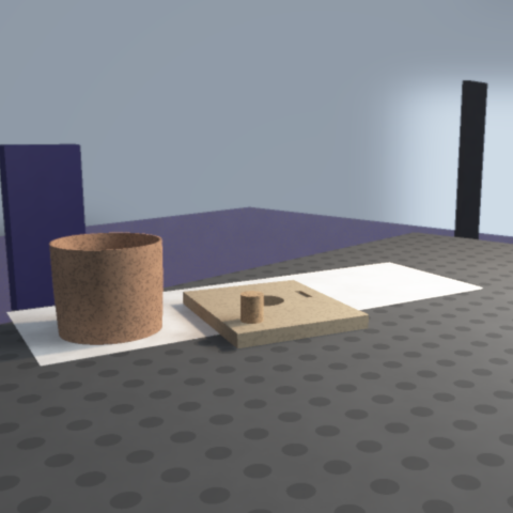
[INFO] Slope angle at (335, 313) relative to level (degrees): 1°
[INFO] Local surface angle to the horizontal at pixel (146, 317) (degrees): 87°
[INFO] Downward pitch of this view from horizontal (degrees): 11°
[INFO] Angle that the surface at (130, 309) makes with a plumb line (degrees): 2°
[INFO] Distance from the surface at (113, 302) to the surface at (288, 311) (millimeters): 194 millimeters
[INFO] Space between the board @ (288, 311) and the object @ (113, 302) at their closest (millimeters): 46 millimeters
